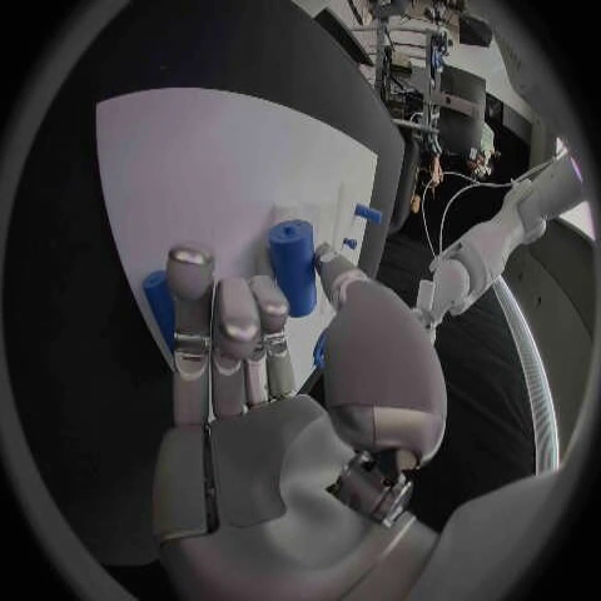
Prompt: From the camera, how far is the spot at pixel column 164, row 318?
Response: 7.2 cm.

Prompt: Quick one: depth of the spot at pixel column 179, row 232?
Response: Its depth is about 7.8 cm.

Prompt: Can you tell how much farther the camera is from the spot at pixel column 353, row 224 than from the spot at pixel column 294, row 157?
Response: It's 14.1 cm farther away.

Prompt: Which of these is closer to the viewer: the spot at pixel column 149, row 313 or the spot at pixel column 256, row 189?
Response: The spot at pixel column 149, row 313 sits closer.

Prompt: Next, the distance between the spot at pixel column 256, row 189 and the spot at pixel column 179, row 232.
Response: That's roughly 5.6 cm.

